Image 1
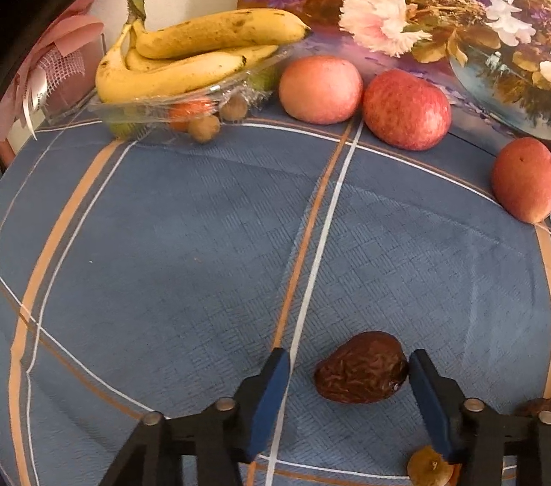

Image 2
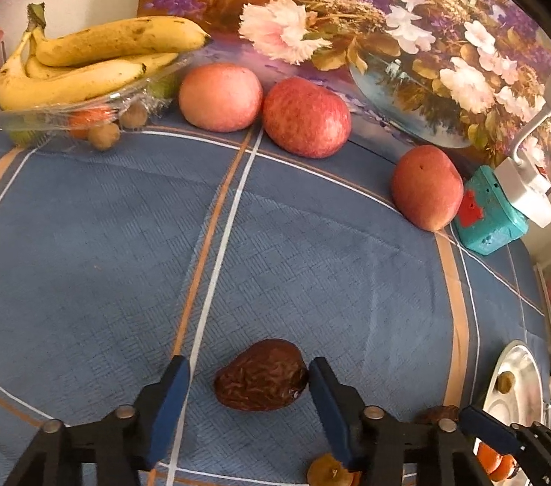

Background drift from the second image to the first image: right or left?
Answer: right
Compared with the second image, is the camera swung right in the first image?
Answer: no
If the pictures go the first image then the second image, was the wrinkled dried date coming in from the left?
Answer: no
